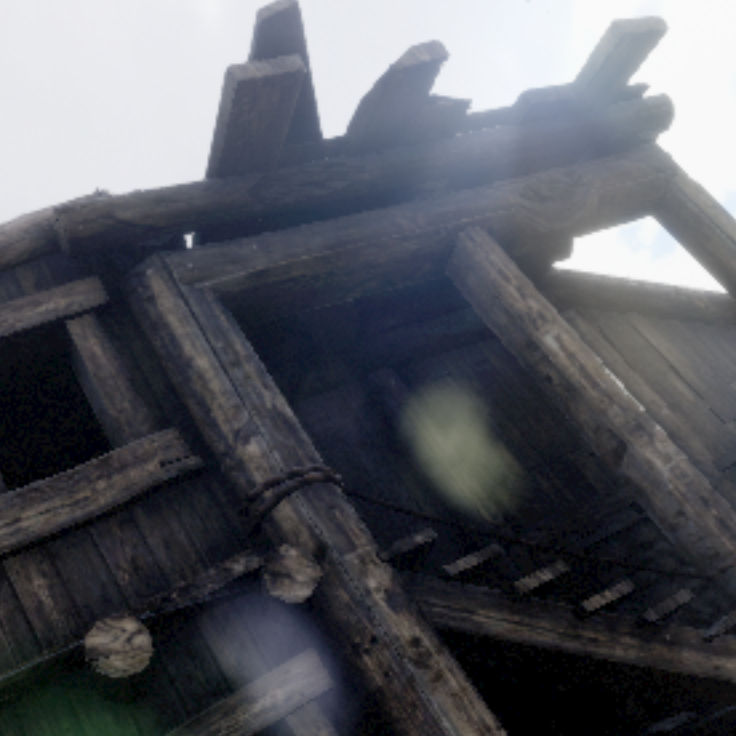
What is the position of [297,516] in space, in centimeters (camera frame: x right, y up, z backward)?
(-39, -82, -465)

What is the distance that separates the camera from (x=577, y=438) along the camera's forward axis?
27.8 feet

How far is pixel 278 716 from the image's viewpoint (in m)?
4.01

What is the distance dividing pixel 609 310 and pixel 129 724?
740cm

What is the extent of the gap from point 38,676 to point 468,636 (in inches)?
86.6

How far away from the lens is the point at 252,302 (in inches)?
227

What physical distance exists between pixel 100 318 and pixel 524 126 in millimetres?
3651

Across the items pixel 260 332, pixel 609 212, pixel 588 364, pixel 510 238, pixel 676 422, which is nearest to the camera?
pixel 588 364

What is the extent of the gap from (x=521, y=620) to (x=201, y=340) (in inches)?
99.3

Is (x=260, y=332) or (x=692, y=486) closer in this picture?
(x=692, y=486)

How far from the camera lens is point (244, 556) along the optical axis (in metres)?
4.59

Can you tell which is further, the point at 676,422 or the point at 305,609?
the point at 676,422

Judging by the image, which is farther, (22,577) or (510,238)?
(510,238)

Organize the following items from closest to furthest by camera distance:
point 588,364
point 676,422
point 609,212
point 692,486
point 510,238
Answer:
point 692,486 → point 588,364 → point 510,238 → point 609,212 → point 676,422

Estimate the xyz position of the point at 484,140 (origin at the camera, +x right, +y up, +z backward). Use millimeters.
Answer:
(883, 1670, -6949)

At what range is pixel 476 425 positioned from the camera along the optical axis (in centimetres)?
827

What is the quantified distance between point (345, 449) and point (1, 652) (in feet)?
13.5

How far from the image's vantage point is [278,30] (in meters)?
5.79

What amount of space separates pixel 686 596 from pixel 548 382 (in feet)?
5.95

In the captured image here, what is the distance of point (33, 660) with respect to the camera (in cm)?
395

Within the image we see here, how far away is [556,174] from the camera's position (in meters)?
7.15

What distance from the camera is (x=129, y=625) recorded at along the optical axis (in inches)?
152

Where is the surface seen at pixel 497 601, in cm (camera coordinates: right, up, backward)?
(73, -130, -462)
